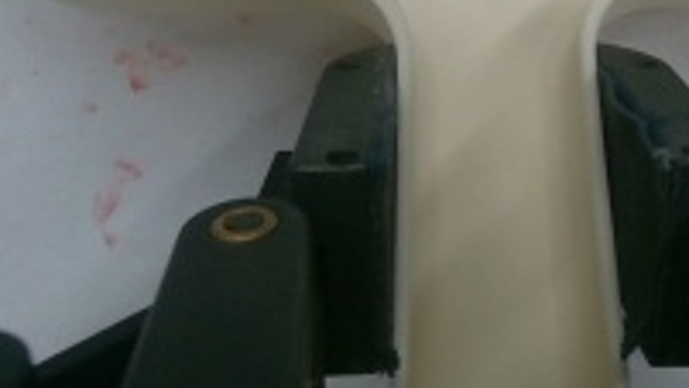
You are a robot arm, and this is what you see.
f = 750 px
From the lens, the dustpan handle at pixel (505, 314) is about 10 centimeters away.
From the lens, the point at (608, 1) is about 9 centimeters away.
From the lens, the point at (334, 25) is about 12 centimeters away.
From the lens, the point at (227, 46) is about 14 centimeters away.
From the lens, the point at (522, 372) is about 9 centimeters away.
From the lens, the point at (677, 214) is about 7 centimeters away.
